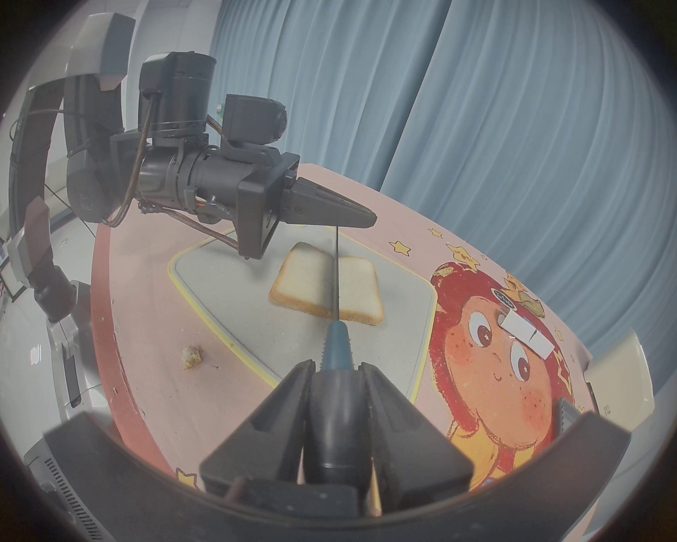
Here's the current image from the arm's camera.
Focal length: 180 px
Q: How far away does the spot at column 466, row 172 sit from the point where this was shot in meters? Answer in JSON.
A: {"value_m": 0.690}
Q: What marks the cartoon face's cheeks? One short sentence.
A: The cheeks are marked with freckles.
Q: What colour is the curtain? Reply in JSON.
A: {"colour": "blue"}
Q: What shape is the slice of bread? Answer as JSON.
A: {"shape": "roughly square"}
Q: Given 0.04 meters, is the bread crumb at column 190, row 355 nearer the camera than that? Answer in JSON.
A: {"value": false}
